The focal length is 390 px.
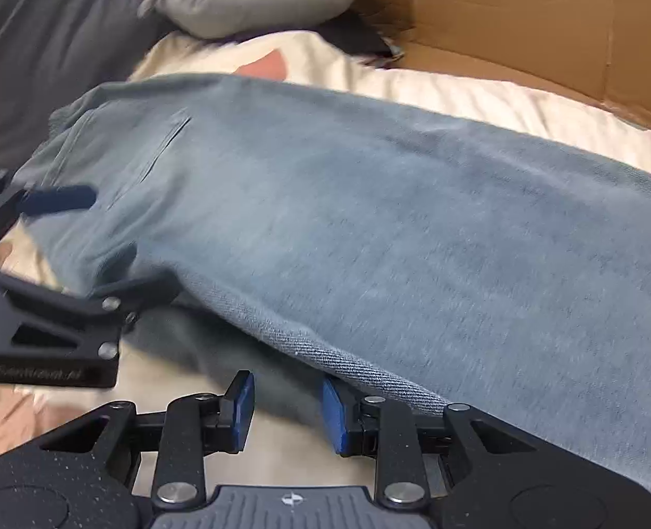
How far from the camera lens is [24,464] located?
0.047m

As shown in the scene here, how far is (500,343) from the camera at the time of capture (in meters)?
0.174

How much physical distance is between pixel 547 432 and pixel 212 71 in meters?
0.421

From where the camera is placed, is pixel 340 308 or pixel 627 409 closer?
pixel 627 409

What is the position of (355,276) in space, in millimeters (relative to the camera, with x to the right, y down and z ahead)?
(17, 6, 217)

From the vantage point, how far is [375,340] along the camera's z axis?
19.1 cm

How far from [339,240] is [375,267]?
3.1 centimetres

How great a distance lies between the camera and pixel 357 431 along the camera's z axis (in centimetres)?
9.0

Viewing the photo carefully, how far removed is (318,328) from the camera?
0.201m

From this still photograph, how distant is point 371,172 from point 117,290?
181 mm

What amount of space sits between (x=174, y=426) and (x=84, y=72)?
51.1 centimetres

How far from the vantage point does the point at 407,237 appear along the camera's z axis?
22.4cm

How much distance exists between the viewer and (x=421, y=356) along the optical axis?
18.1 cm

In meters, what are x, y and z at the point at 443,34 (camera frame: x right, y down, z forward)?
(0.159, -0.306, 0.431)

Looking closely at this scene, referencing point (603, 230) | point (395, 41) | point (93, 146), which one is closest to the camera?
point (603, 230)

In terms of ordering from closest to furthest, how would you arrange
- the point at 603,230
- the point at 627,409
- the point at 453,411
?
the point at 453,411, the point at 627,409, the point at 603,230

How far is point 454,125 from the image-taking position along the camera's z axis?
26.2cm

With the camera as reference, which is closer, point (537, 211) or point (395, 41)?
point (537, 211)

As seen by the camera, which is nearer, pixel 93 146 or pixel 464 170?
pixel 464 170

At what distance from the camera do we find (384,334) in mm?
192

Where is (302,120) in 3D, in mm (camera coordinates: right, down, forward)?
(-18, -118, 302)

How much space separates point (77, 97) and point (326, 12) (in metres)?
0.334

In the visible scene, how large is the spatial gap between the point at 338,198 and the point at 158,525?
226 mm
